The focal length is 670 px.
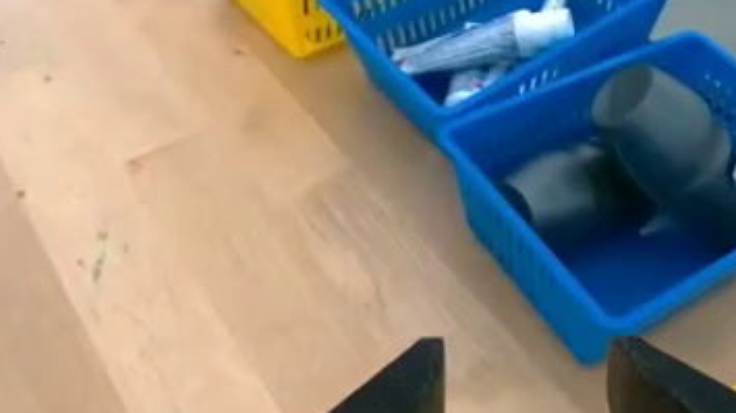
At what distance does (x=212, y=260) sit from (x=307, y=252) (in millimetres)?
42

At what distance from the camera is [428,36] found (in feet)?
1.295

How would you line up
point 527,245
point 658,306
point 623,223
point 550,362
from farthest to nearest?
point 623,223 > point 550,362 > point 527,245 > point 658,306

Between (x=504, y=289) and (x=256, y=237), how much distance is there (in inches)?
4.57

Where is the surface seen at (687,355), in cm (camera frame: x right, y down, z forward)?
(13.5, 6.3, 26.5)

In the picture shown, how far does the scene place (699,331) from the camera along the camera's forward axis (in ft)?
0.895

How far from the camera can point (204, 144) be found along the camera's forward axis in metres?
0.360

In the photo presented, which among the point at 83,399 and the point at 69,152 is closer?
the point at 83,399

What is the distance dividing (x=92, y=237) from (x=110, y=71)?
0.121 metres

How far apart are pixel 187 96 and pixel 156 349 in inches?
6.18

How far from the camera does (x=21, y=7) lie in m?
0.445

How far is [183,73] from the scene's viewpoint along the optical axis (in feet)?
1.305

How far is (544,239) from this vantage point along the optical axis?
0.273 meters

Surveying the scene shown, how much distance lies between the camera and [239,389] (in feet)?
0.874

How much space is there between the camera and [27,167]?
0.352m

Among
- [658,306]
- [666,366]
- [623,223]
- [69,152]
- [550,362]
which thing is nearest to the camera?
[666,366]

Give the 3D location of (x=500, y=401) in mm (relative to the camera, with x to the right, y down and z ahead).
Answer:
(52, 77, 256)

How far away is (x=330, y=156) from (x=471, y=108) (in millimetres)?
89

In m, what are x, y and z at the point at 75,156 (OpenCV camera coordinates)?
(-0.142, -0.024, 0.357)

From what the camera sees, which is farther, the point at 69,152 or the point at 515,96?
the point at 69,152

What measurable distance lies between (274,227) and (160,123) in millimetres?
97

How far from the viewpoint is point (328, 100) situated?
0.380 meters

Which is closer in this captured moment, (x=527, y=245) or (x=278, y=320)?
(x=527, y=245)
